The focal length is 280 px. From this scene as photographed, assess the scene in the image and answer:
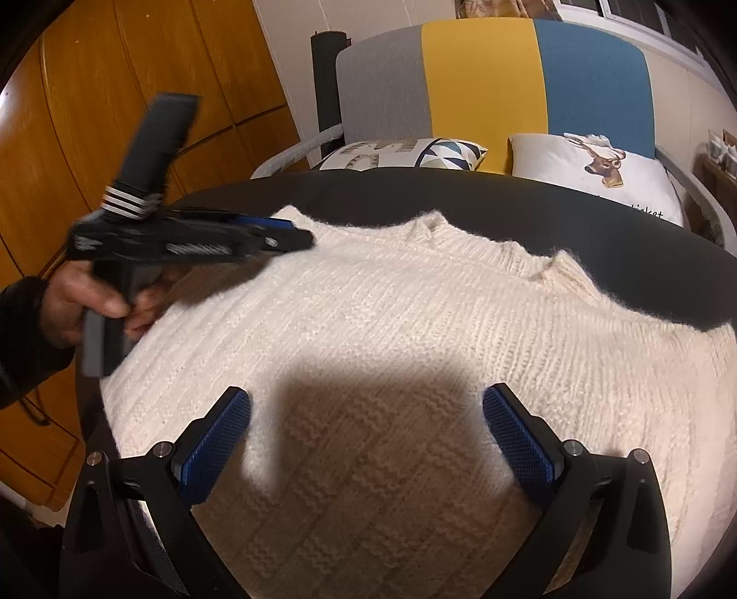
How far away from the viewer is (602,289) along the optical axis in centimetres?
14.4

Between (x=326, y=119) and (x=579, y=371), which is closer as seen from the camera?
(x=579, y=371)

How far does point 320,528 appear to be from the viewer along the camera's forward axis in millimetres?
87

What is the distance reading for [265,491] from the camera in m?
0.098

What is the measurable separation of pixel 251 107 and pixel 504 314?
154.2 cm

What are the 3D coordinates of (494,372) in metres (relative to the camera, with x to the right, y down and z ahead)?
(0.059, 0.029, 0.115)

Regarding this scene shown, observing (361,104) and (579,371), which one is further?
(361,104)

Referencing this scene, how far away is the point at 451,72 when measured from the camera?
2.047 feet

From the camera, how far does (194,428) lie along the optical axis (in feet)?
0.254

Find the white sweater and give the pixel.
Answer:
[392,332]

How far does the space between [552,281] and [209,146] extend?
4.565 feet

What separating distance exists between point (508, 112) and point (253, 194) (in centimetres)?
75.2

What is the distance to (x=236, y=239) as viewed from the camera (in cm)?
15.1

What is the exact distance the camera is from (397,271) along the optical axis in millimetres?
174

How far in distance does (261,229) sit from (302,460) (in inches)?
5.74

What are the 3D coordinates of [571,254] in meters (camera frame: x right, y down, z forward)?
(0.164, -0.041, 0.175)

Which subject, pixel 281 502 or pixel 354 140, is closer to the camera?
pixel 281 502

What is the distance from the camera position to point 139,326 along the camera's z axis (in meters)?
0.172
